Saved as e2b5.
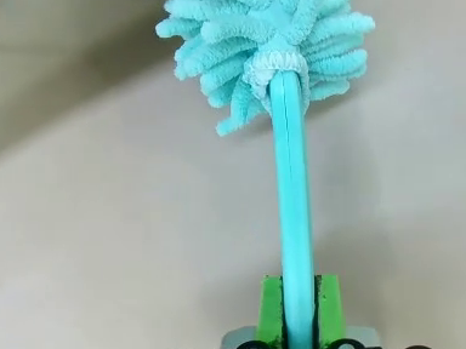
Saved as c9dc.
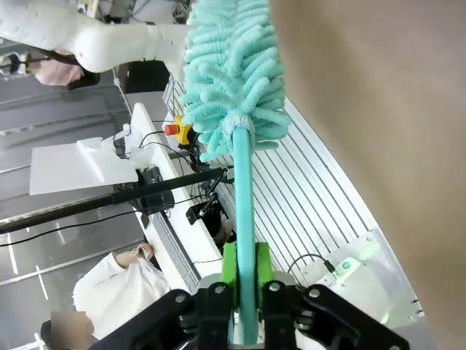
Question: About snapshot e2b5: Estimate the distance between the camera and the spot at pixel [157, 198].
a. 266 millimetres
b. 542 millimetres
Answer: a

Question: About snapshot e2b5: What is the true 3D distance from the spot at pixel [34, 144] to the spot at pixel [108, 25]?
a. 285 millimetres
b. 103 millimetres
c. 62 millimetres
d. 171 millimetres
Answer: b

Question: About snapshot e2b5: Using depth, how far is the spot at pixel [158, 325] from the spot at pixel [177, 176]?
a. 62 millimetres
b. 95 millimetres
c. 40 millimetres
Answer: b

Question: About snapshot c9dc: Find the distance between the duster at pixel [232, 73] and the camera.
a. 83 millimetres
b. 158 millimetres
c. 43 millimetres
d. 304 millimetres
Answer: b

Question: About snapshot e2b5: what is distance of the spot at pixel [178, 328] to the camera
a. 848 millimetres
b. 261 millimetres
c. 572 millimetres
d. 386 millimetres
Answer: b

